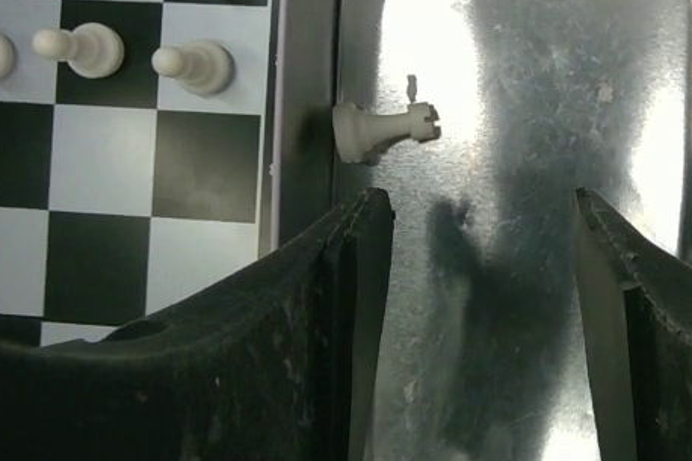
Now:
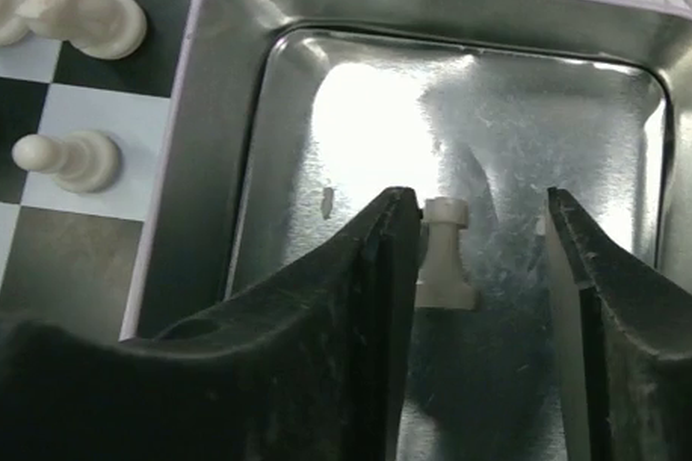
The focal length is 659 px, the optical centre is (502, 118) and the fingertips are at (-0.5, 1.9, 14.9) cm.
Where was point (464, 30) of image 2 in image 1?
out of view
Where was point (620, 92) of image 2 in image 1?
out of view
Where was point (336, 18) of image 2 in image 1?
out of view
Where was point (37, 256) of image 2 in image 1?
[177, 151]
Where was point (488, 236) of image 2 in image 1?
[557, 106]
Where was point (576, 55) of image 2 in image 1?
out of view
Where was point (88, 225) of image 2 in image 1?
[215, 122]
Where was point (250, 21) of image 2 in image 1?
out of view
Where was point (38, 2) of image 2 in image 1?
out of view
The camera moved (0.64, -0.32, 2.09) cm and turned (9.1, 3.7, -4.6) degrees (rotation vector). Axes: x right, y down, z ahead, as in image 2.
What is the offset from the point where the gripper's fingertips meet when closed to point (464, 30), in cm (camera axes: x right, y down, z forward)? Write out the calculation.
Match in image 1: out of view, so can't triangulate
Depth ≈ 17.3 cm
Right of the camera = (x - centre x) · depth / focal length = (464 - 502) · 17.3 / 659 = -1.0 cm
Down from the camera = (y - centre y) · depth / focal length = (30 - 118) · 17.3 / 659 = -2.3 cm
From the fingertips = (right, down, depth) - fingertips = (-1.0, -2.3, 17.3) - (-0.5, 1.9, 14.9) = (-0.5, -4.2, 2.4) cm
Between the fingers? no
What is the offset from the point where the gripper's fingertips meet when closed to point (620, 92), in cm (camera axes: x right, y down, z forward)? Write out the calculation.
Match in image 1: out of view, so can't triangulate
Depth ≈ 18.5 cm
Right of the camera = (x - centre x) · depth / focal length = (620 - 502) · 18.5 / 659 = 3.3 cm
Down from the camera = (y - centre y) · depth / focal length = (92 - 118) · 18.5 / 659 = -0.7 cm
From the fingertips = (right, down, depth) - fingertips = (3.3, -0.7, 18.5) - (-0.5, 1.9, 14.9) = (3.8, -2.6, 3.6) cm
Between the fingers? no
